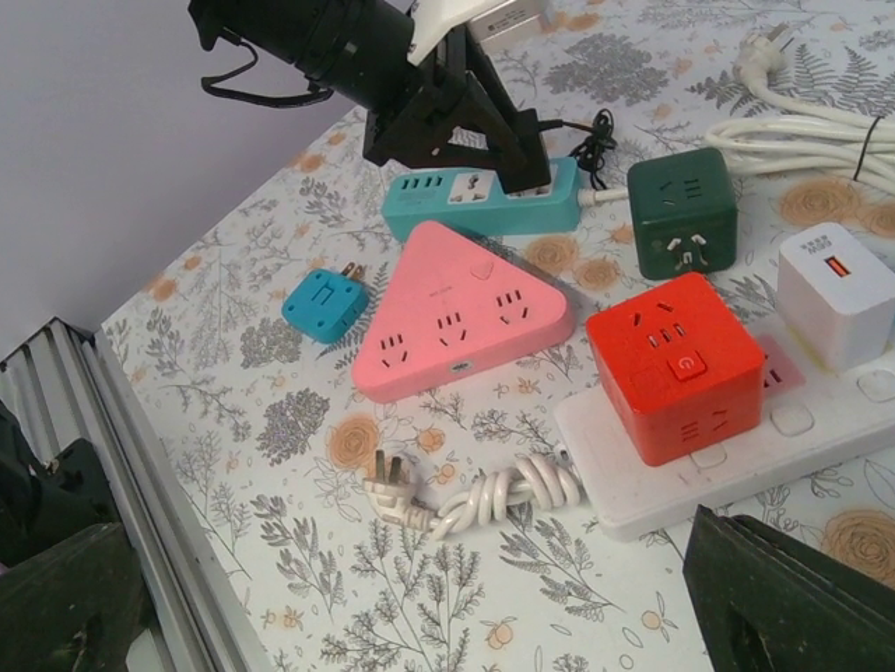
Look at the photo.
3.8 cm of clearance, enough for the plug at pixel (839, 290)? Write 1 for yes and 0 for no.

0

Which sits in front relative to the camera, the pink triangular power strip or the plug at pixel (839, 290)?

Closer: the plug

